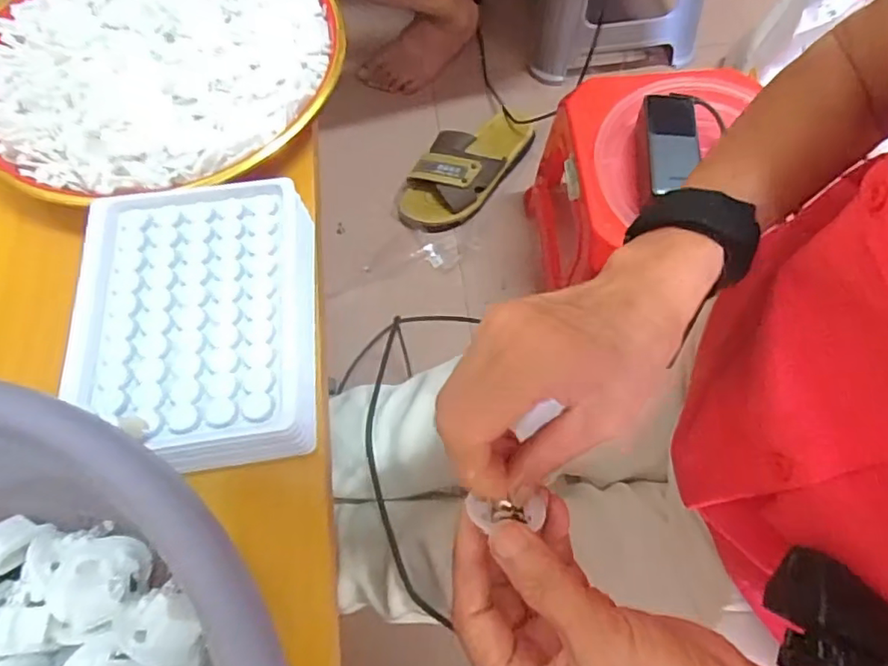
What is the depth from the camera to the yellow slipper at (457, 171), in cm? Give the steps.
Opposite edges: (505, 109), (407, 227)
Real size across the view ≈ 24.2 cm
Apparent size = √((505 − 407)² + (227 − 109)²) = 153 px
Focal length ≈ 590 px
Depth = focal length × real size / apparent size = 590 × 24.2 / 153 = 93.3 cm
